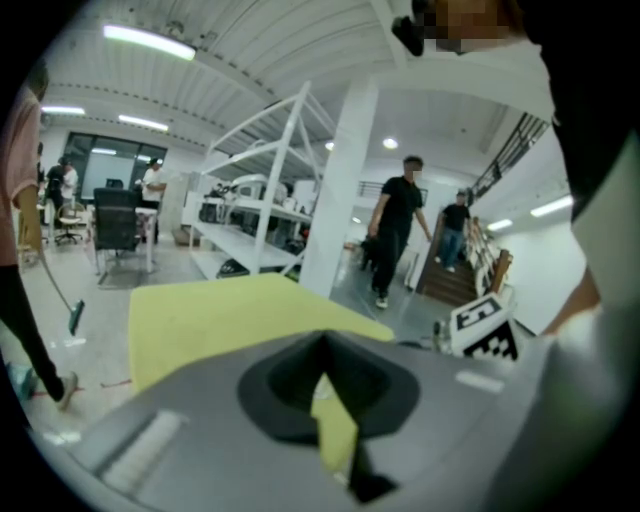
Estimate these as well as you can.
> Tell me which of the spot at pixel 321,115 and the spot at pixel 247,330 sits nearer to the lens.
the spot at pixel 247,330
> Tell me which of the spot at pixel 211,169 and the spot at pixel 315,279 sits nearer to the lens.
the spot at pixel 315,279
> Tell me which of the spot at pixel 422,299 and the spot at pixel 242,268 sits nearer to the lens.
the spot at pixel 242,268
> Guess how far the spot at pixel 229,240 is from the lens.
about 1.44 m
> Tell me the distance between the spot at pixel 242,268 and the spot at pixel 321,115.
about 1.66 m
